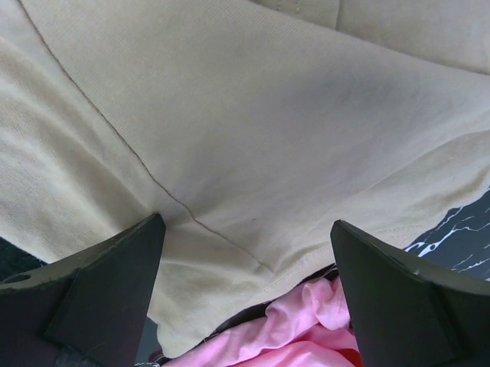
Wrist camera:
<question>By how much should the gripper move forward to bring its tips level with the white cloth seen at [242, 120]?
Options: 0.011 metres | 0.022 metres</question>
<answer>0.022 metres</answer>
